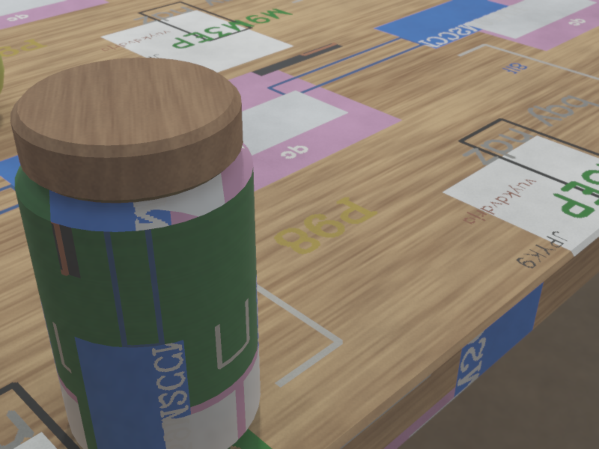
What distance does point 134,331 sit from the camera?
0.193 m

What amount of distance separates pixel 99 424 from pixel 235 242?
6.8 centimetres

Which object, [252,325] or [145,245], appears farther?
[252,325]

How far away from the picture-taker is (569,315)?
1.306 meters

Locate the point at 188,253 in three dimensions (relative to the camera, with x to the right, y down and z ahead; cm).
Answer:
(-2.7, 0.7, 18.5)

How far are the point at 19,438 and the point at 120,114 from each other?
120 mm

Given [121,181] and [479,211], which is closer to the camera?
[121,181]

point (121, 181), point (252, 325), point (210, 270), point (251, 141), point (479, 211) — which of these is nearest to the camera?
point (121, 181)

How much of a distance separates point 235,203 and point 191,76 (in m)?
0.037

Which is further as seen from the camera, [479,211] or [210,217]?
[479,211]

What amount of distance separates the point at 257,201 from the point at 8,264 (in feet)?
0.371

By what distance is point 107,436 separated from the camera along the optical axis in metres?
0.218

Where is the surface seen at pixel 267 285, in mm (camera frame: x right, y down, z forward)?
(-13, 24, 307)

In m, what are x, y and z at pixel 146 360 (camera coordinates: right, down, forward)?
(-0.040, 0.035, 0.199)

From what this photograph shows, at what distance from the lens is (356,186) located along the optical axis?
1.222 ft

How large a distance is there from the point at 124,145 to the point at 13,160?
0.813 feet

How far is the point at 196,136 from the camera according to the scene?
0.176m

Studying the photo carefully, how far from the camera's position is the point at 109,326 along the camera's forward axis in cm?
19.3

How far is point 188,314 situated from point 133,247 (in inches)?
1.02

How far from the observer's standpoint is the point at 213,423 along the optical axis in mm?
221

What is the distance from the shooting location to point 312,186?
1.221 feet

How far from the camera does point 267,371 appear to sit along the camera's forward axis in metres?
0.267

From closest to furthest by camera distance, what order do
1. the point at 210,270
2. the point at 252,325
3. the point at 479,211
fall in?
the point at 210,270 < the point at 252,325 < the point at 479,211
